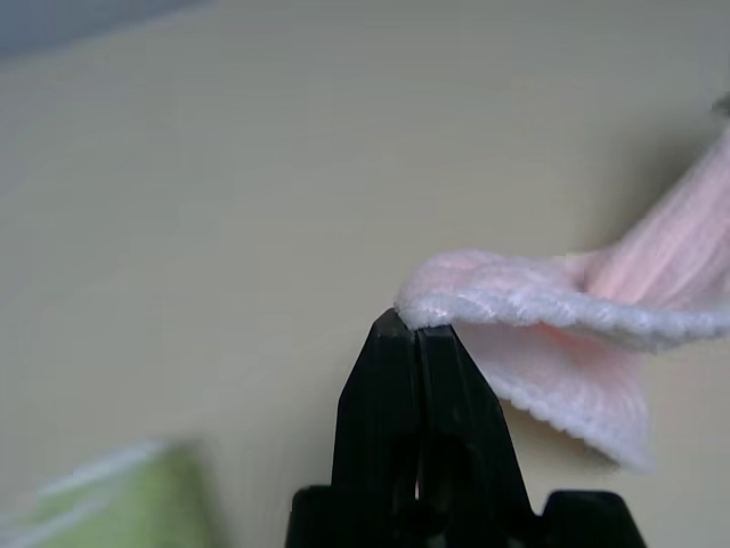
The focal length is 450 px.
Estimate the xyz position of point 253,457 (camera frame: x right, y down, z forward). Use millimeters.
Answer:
(-68, 108, 274)

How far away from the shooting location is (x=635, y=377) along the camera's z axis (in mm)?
257

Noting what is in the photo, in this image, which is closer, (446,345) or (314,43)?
(446,345)

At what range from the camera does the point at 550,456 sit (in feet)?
0.822

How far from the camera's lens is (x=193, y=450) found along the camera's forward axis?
0.281 m

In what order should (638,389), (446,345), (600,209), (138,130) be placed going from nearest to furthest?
1. (446,345)
2. (638,389)
3. (600,209)
4. (138,130)

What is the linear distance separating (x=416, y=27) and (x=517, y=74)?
200 mm

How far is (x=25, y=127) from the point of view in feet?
1.928

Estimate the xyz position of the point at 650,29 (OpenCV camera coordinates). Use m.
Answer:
(0.370, -0.326, 0.577)

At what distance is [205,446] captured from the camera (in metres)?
0.281

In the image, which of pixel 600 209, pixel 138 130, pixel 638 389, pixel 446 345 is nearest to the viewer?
pixel 446 345

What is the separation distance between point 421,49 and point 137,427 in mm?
560

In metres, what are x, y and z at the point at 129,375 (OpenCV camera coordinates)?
(-0.169, 0.068, 0.322)

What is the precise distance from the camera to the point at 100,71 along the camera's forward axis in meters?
0.678

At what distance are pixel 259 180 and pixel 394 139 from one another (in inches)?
5.76

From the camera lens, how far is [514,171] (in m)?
0.418

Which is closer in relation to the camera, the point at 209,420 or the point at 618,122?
the point at 209,420

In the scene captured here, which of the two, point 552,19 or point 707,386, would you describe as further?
point 552,19

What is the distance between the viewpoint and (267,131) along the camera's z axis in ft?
1.675

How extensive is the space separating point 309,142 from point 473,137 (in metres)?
0.174

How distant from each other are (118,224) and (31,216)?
0.354ft

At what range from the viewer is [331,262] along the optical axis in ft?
1.213

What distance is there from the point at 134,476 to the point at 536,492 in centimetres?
20.7
